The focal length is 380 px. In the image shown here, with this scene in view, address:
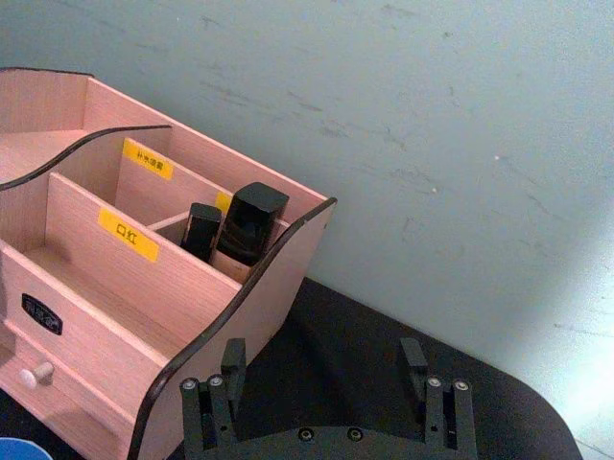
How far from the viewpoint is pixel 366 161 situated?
0.39m

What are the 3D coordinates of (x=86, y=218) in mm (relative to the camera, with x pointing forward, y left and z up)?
(248, 144, 8)

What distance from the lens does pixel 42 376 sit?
0.710 feet

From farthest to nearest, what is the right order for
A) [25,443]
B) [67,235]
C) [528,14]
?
[528,14]
[67,235]
[25,443]

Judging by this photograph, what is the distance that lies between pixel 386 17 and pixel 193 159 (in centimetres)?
21.5

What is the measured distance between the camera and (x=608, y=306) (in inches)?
14.66

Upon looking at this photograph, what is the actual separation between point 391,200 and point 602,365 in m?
0.28

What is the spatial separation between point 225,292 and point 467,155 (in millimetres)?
268

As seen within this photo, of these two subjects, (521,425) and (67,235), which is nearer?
(67,235)

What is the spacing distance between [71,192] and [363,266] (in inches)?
11.62

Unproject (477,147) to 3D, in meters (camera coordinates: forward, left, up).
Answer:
(0.354, -0.162, 0.078)

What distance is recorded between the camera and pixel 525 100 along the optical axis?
32.9 centimetres

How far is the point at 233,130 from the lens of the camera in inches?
16.38

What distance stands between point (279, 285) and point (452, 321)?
0.25 metres

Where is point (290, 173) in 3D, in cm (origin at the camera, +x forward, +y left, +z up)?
(41.5, 1.6, 6.2)

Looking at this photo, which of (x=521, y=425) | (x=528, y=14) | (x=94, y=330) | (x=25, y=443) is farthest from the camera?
(x=521, y=425)

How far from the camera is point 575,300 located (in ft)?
1.24

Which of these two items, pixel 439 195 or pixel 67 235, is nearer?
pixel 67 235

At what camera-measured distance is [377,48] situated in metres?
0.35

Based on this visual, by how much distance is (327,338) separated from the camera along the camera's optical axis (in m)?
0.36

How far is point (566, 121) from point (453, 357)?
0.842ft

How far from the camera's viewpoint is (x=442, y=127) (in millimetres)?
356

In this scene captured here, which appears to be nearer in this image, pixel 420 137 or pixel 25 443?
pixel 25 443
